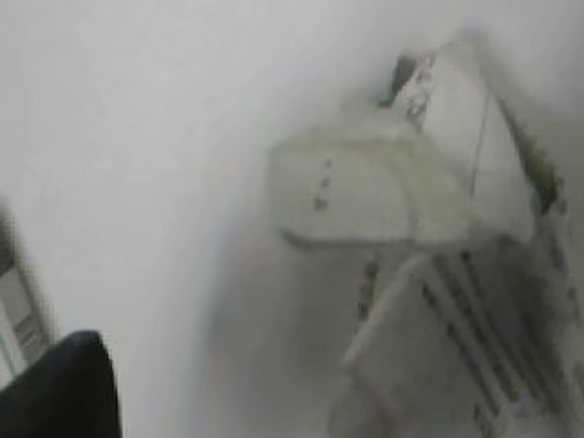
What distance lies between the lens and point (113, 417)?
12.2 centimetres

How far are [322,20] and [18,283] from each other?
0.070 m

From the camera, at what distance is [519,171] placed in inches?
5.12

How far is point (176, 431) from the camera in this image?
0.167 metres

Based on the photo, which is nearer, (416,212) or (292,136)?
(416,212)

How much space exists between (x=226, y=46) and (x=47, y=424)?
7.2 cm

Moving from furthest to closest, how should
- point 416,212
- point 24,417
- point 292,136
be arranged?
point 292,136, point 416,212, point 24,417

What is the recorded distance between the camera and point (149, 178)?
0.155 metres

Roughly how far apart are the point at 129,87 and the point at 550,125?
0.071 m

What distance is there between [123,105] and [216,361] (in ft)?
0.158

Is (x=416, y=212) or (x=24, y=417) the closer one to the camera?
(x=24, y=417)

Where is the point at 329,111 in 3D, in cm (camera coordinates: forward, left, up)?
(14.9, -0.6, 1.8)

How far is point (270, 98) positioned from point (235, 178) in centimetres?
1.5

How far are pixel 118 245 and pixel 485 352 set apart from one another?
0.217 ft

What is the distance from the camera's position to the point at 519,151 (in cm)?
13.5

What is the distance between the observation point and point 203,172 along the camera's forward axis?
0.154m

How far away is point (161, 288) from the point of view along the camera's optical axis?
0.526 ft

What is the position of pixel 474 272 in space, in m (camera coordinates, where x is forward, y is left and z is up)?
(0.136, -0.028, -0.008)

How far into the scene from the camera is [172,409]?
166 mm

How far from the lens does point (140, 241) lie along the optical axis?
158 mm

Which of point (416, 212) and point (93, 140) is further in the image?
point (93, 140)

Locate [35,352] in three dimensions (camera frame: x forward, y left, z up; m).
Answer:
(0.160, 0.044, -0.023)

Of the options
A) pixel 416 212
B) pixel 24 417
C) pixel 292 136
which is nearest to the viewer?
pixel 24 417
